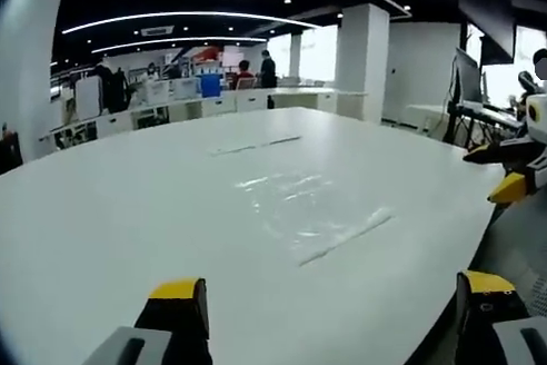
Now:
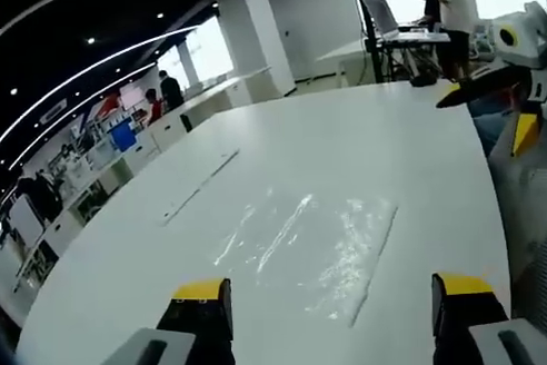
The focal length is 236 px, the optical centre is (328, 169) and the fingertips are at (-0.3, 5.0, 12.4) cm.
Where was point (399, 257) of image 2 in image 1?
[369, 244]
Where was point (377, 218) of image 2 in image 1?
[371, 215]
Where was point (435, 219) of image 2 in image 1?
[415, 235]
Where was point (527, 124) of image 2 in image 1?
[511, 180]
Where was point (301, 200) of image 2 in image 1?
[323, 182]
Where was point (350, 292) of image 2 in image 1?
[314, 246]
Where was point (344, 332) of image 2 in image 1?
[292, 266]
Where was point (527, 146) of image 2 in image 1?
[510, 199]
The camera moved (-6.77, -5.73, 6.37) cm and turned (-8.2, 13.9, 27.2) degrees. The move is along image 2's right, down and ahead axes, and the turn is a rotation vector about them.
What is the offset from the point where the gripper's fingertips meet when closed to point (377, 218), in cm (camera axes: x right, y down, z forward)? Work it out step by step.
Match in image 1: (371, 215)
Lens distortion: small
Corrected for the turn = (371, 215) rotated by (8.2, -13.9, -27.2) degrees = (323, 170)
Disparity in x = 323 - 377 = -54 px
Pixels from centre = 323 - 328 = -5 px
Depth = (focal length × move right - pixels from centre × move ahead) / disparity = (236 × (-6.77) - (-5) × 6.37) / (-54) = (-1597.72 - (-31.85)) / (-54) = -1565.87 / (-54) = 29.0 cm
Right of the camera ≈ 6.2 cm
Down from the camera ≈ 6.3 cm
From the fingertips = (right, down, depth) - fingertips = (6.2, 6.3, 29.0) - (-0.3, 5.0, 12.4) = (6.5, 1.3, 16.6) cm
Would the fingertips close on that exact spot? no
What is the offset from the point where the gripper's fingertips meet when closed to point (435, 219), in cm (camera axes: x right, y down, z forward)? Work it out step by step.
Match in image 1: (415, 235)
Lens distortion: significant, but it mostly cancels in the depth
Corrected for the turn = (415, 235) rotated by (8.2, -13.9, -27.2) degrees = (366, 168)
Disparity in x = 366 - 435 = -69 px
Pixels from centre = 366 - 328 = 38 px
Depth = (focal length × move right - pixels from centre × move ahead) / disparity = (236 × (-6.77) - 38 × 6.37) / (-69) = (-1597.72 - 242.06) / (-69) = -1839.78 / (-69) = 26.7 cm
Right of the camera ≈ 13.2 cm
Down from the camera ≈ 6.3 cm
From the fingertips = (right, down, depth) - fingertips = (13.2, 6.3, 26.7) - (-0.3, 5.0, 12.4) = (13.5, 1.3, 14.3) cm
Would the fingertips close on that exact spot? no
